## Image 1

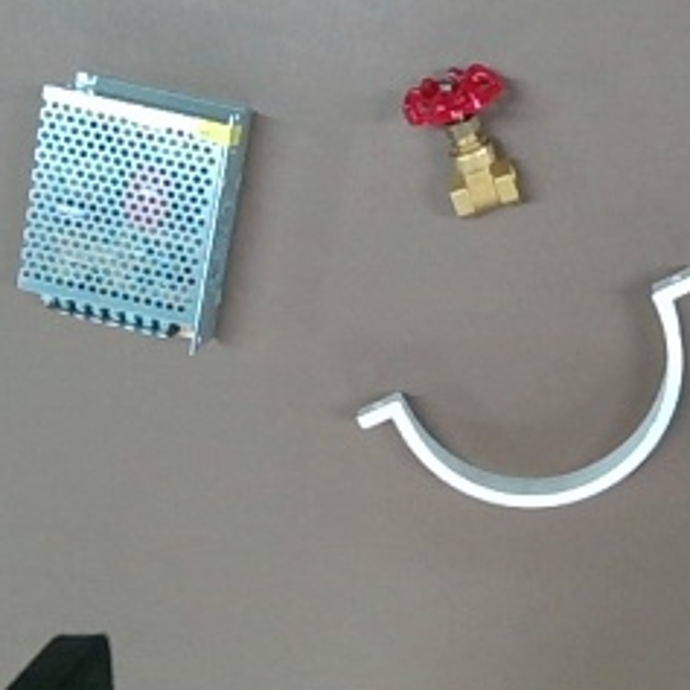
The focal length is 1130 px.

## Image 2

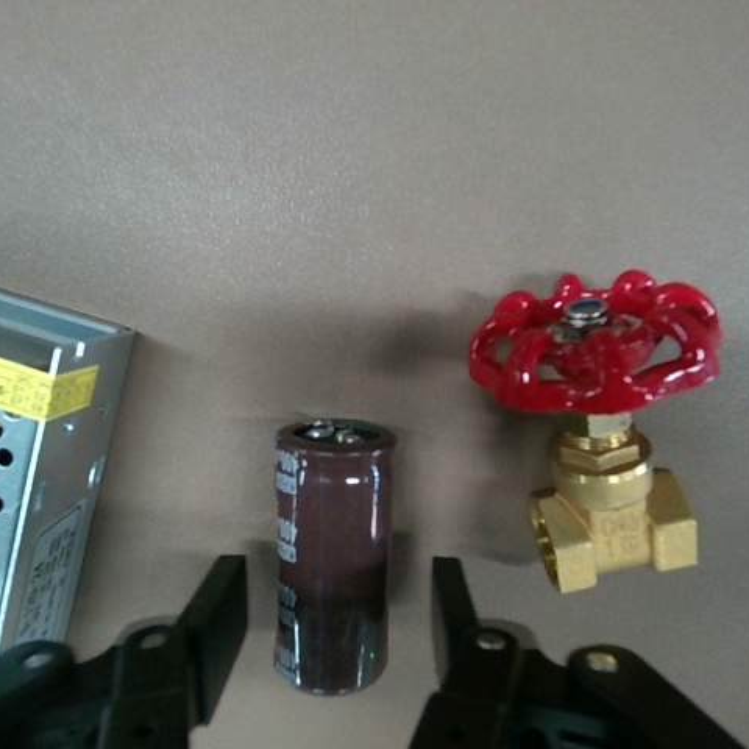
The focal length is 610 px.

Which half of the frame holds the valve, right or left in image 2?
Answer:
Right.
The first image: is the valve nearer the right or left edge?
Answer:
Right.
